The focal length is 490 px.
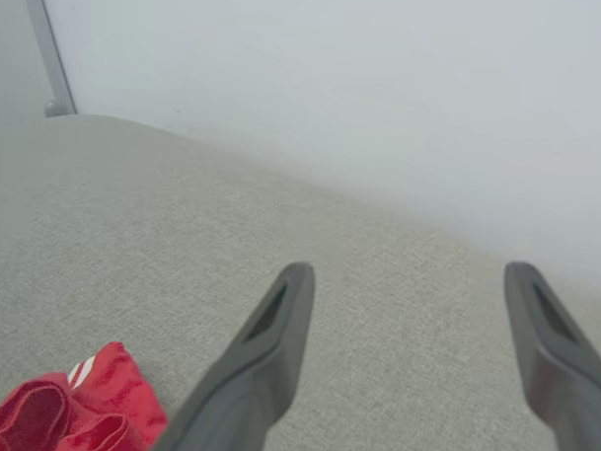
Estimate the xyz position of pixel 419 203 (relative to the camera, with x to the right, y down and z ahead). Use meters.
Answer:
(0.162, -0.031, 0.647)

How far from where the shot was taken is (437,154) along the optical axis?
59.9 cm

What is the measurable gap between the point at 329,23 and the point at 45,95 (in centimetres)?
77.1

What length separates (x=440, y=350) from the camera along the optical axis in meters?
0.305

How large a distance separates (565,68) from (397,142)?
231 mm

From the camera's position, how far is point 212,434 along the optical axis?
0.071 m

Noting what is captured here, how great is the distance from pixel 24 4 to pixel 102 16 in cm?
19.9

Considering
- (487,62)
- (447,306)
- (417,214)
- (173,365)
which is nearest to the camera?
(173,365)

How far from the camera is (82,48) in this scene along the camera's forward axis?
3.483ft

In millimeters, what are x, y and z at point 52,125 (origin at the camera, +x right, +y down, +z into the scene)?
(-301, -123, 674)

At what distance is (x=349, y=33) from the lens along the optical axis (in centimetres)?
61.7

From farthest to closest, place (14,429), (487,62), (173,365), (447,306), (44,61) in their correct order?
(44,61)
(487,62)
(447,306)
(173,365)
(14,429)

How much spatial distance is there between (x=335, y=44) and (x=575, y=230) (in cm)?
38.4

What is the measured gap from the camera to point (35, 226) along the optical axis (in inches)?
17.87

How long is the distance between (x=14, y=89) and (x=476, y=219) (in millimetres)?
974

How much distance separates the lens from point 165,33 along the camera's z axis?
0.863m

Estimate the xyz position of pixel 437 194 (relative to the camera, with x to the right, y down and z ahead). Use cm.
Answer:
(18.0, -4.2, 62.3)

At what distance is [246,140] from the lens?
0.839 metres

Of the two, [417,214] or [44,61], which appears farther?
[44,61]

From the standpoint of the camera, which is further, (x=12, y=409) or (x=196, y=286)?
(x=196, y=286)

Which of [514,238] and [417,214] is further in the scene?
[417,214]

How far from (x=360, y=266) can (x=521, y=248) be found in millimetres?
292

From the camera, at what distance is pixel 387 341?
1.029 ft
